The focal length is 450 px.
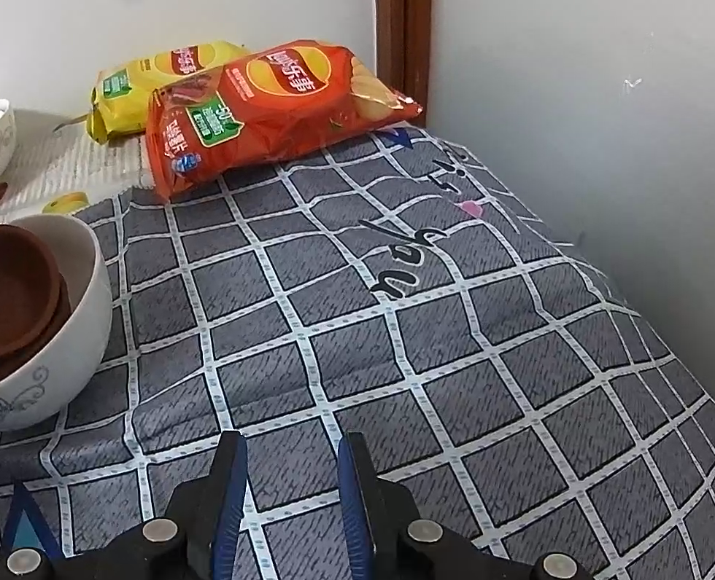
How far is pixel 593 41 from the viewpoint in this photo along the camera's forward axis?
0.292m

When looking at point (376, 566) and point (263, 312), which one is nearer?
point (376, 566)

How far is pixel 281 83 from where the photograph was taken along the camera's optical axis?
0.994 ft

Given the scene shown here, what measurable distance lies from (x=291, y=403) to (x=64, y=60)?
1.539ft

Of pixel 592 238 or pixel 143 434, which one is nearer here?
pixel 143 434

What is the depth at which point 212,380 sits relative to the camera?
182mm

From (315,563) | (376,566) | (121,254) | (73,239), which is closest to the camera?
(376,566)

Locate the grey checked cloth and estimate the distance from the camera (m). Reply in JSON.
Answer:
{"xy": [430, 346], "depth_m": 0.216}

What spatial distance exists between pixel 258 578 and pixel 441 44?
0.551 metres

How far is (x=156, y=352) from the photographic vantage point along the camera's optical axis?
210mm

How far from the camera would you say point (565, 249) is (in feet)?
0.939

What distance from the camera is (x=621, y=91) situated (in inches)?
11.43

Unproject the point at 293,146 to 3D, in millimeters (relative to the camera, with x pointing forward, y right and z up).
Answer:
(305, -43, 102)

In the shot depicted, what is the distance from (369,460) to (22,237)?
19.6cm

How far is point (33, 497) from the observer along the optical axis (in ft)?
0.489

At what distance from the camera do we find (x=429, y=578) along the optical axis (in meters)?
0.065

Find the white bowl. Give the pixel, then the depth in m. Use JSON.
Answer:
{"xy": [65, 361], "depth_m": 0.152}

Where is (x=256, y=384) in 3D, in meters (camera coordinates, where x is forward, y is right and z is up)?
(0.187, -0.043, -0.041)

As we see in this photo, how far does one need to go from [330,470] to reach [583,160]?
1.130 ft
